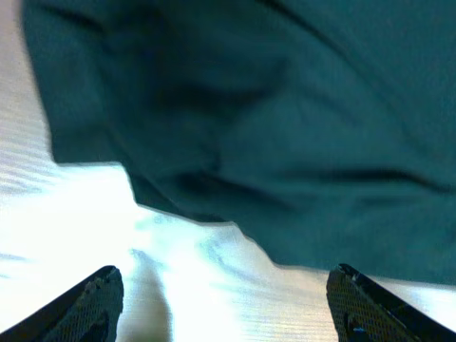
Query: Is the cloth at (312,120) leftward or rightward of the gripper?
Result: right
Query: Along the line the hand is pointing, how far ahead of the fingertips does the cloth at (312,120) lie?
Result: 9.0 inches
